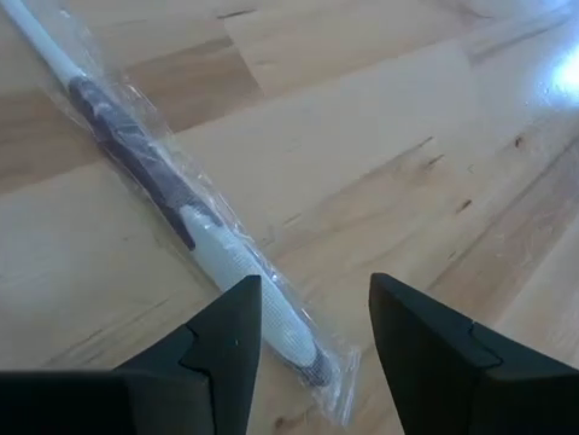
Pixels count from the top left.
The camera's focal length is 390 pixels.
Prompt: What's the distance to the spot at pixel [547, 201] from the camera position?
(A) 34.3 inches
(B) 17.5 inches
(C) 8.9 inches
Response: (C)

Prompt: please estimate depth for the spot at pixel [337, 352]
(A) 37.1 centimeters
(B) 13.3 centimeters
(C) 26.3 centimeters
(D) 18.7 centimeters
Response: (B)

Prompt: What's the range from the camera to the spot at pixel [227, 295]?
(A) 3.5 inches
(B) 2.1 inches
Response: (A)

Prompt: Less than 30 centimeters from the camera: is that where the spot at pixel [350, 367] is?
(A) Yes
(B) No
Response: (A)

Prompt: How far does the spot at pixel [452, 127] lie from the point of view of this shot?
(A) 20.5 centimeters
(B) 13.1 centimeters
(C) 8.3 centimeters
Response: (A)

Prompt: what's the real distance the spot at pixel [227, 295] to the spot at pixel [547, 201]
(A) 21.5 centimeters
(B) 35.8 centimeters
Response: (A)

